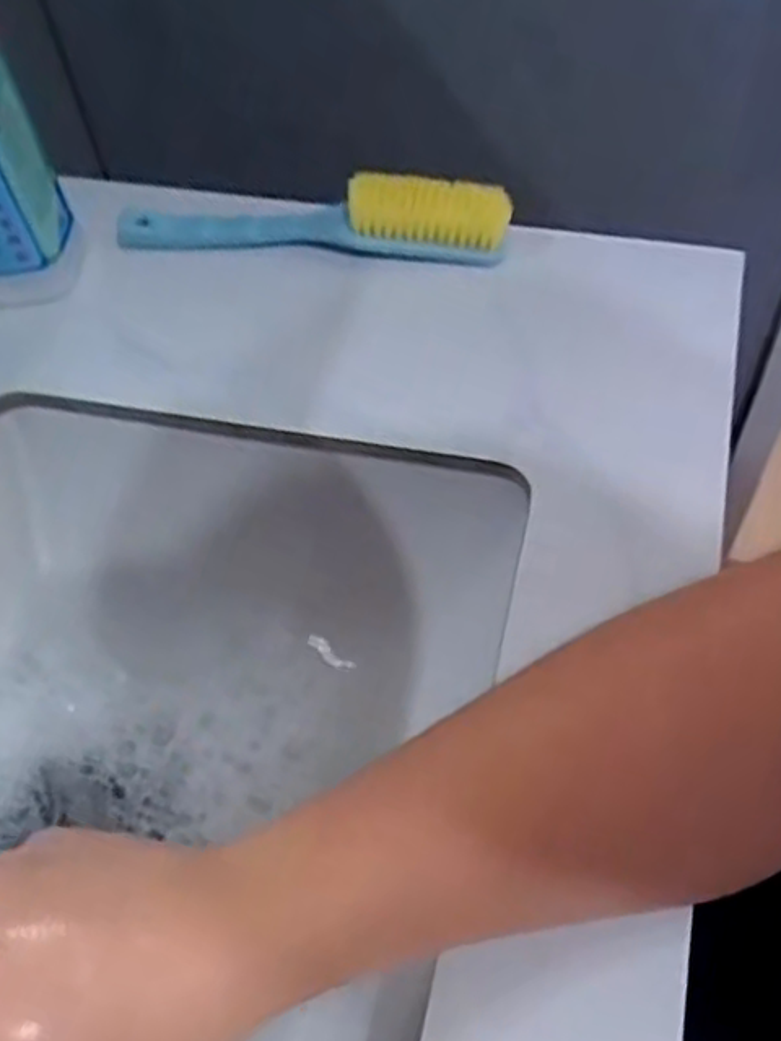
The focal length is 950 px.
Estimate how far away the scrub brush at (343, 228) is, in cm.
54.3
